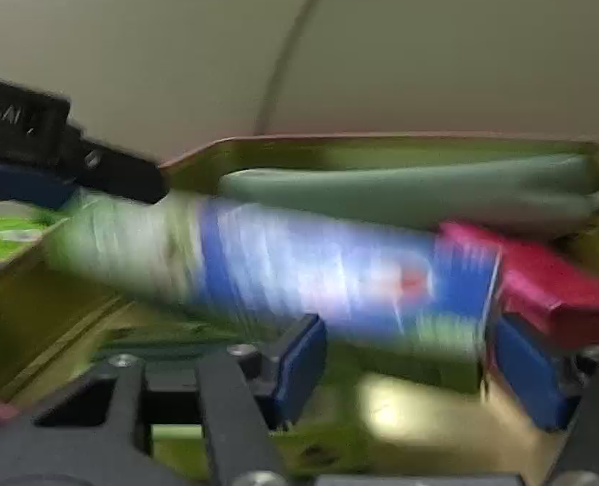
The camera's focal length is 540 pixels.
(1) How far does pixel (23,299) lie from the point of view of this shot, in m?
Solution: 0.253 metres.
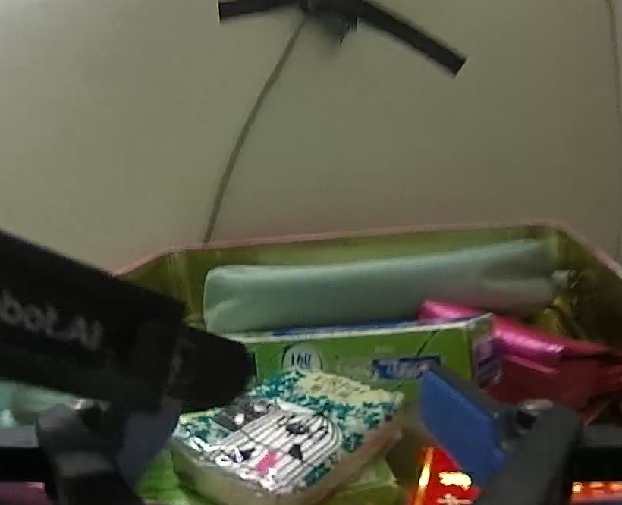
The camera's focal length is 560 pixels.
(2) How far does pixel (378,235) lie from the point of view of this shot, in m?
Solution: 0.414 metres.
